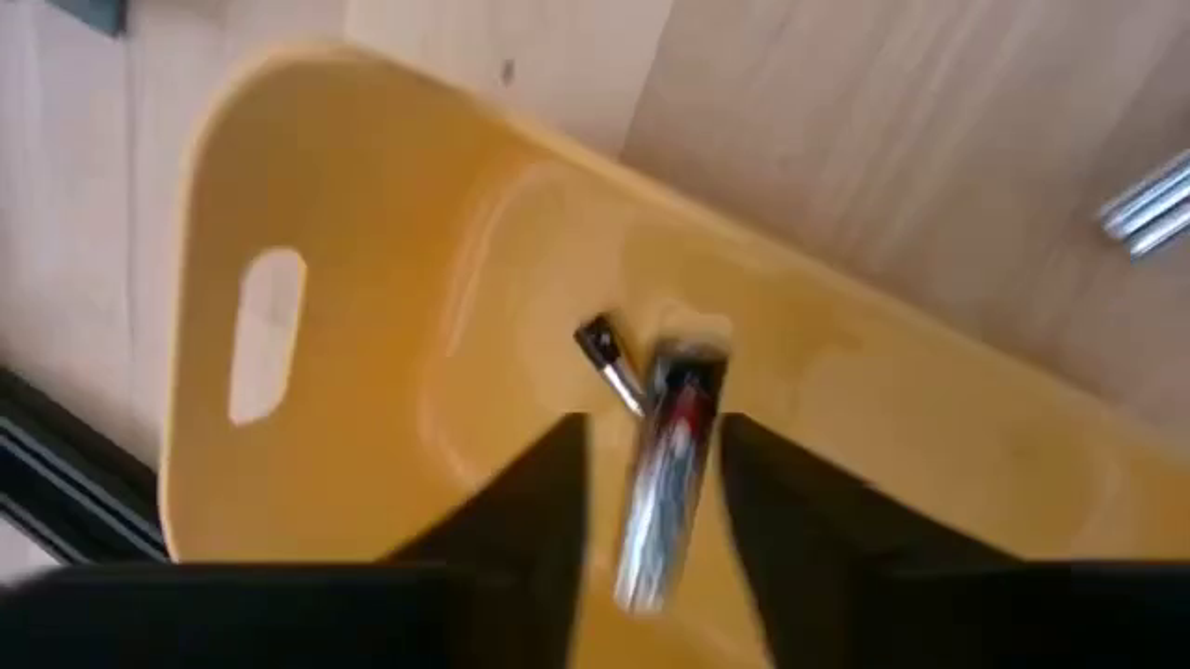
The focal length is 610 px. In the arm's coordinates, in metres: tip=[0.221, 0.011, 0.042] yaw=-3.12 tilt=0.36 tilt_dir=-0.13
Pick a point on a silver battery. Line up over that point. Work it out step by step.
Silver battery: pixel (655, 530)
Spot straight below the gripper: (663, 433)
Error right in the picture: about 0.001 m
Error up in the picture: about -0.016 m
Picture right, in the arm's axes = (cos(yaw), sin(yaw)) = (cos(-3.12), sin(-3.12)) = (-1.000, -0.022)
Picture up, in the arm's axes = (-sin(yaw), cos(yaw)) = (0.022, -1.000)
Move = error right * picture right + error up * picture up = 0.001 * (-1.000, -0.022) + (-0.016) * (0.022, -1.000) = (-0.001, 0.016) m
Goal = tip + move = (0.221, 0.011) + (-0.001, 0.016) = (0.220, 0.027) m
Length of the move = sqrt((-0.001)^2 + 0.016^2) = 0.016 m
Already lined up (within 0.02 m)? 0.016 < 0.02, so yes
